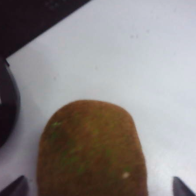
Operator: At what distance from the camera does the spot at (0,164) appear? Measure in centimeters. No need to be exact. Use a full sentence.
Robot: From where the picture was taken, the spot at (0,164) is about 14 centimeters away.
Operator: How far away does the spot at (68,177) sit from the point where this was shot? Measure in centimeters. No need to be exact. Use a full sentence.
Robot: The estimated depth of the spot at (68,177) from the camera is 9 centimeters.
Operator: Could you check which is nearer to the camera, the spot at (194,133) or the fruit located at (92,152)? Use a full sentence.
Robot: Comparing the spot at (194,133) with the fruit located at (92,152), the nearer to the camera is the fruit located at (92,152).
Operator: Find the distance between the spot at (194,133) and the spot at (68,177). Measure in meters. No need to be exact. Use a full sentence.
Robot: The spot at (194,133) and the spot at (68,177) are 0.10 meters apart.
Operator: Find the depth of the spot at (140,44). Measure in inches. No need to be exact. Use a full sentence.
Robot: The spot at (140,44) appears at a camera distance of 7 inches.
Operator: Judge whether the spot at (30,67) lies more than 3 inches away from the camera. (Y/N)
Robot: Y.
